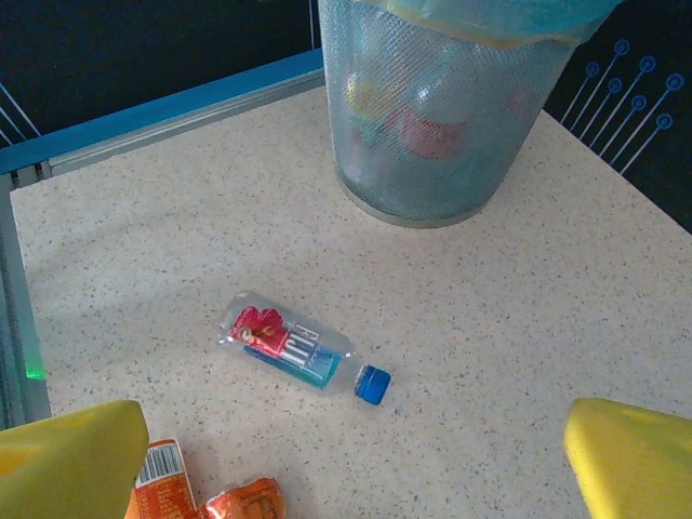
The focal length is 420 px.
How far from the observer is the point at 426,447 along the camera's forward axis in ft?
1.233

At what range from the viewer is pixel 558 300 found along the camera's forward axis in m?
0.454

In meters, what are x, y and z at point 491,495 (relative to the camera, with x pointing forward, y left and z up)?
(0.356, -0.122, -0.197)

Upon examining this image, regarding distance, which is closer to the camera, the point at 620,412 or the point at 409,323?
the point at 620,412

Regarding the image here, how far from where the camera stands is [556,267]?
1.560ft

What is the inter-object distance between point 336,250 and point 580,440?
0.403 m

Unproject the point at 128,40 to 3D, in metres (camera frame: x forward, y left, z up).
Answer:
(0.553, 0.290, 0.295)

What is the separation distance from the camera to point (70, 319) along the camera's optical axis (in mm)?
434

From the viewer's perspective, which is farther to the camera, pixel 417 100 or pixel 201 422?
pixel 201 422

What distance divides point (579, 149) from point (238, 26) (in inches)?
20.22

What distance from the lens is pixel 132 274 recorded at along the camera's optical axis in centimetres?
46.2

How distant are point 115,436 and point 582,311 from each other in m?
0.471

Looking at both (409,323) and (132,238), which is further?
(132,238)

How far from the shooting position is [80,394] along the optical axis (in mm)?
394

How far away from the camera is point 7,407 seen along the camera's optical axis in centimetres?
39.0

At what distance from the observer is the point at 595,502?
3.31 inches

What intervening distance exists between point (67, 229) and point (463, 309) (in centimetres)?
46.2

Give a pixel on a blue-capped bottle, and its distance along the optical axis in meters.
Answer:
(294, 350), 0.363 meters
